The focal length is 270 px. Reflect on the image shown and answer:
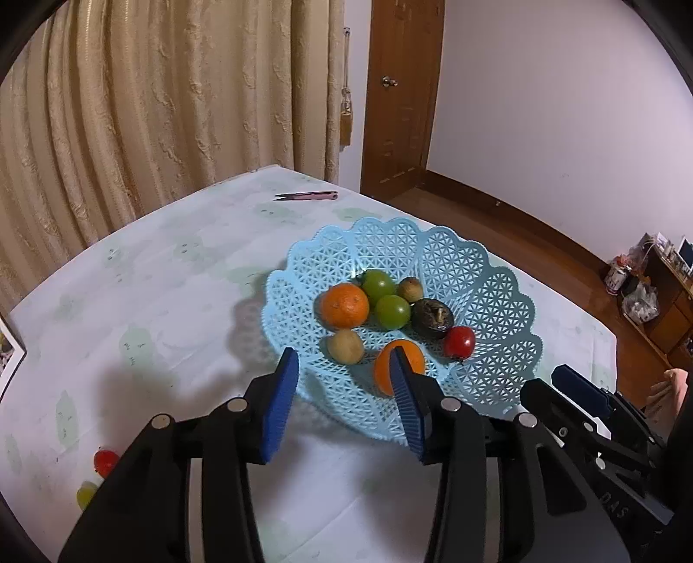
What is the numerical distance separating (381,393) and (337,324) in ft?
0.213

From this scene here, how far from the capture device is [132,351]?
196 millimetres

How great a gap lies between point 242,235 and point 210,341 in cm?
16.8

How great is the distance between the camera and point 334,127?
0.971 meters

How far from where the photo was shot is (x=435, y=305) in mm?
214

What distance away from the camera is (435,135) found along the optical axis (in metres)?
2.069

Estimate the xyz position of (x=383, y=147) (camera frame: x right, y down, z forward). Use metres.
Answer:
(0.281, -0.950, 1.639)

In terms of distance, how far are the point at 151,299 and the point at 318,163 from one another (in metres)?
0.956

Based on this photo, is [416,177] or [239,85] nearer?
[239,85]

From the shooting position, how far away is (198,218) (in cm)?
36.4

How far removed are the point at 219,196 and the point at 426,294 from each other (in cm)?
37.7

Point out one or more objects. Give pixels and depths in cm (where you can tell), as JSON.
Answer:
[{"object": "red tomato", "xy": [105, 461]}, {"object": "green fruit", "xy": [87, 495]}, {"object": "basket", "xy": [498, 303], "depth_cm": 21.3}, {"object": "tabletop", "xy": [165, 303], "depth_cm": 24.2}, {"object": "brown fruit", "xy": [345, 345], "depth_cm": 19.1}]

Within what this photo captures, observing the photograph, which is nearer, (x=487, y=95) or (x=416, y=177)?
(x=487, y=95)

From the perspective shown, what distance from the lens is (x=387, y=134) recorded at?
62.71 inches

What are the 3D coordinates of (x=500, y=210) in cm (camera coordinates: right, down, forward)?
(143.5, -68.8, 205.8)

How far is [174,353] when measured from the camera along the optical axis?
201 mm

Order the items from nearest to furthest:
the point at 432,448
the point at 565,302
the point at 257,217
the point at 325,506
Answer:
the point at 432,448 < the point at 325,506 < the point at 565,302 < the point at 257,217

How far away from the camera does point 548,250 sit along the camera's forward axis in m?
1.835
